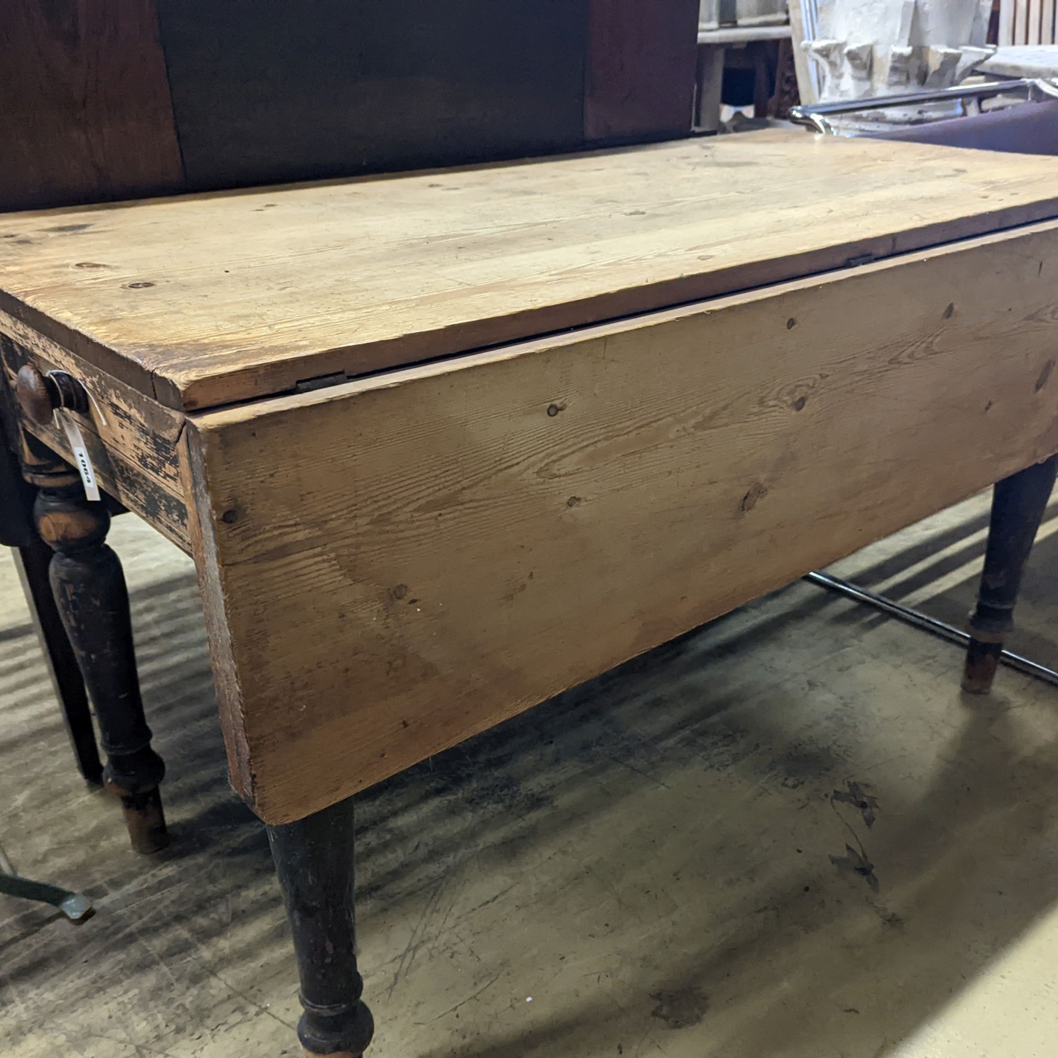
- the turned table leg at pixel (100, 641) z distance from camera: 1.4 meters
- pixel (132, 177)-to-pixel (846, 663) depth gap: 0.6 meters
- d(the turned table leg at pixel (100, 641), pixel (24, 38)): 0.6 meters
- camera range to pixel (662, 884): 1.6 meters
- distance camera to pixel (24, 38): 1.3 meters
